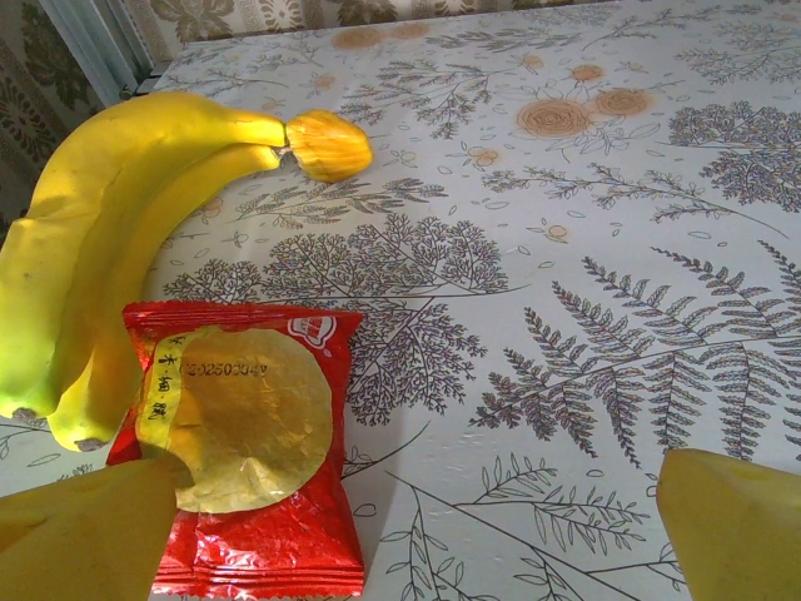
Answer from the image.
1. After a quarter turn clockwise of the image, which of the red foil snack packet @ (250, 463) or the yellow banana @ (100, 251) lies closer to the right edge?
the yellow banana
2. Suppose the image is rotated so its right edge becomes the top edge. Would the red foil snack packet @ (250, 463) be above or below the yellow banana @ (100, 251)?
above
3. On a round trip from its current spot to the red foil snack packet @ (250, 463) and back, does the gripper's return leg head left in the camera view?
no
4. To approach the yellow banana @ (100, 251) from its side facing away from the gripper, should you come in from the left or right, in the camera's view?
left
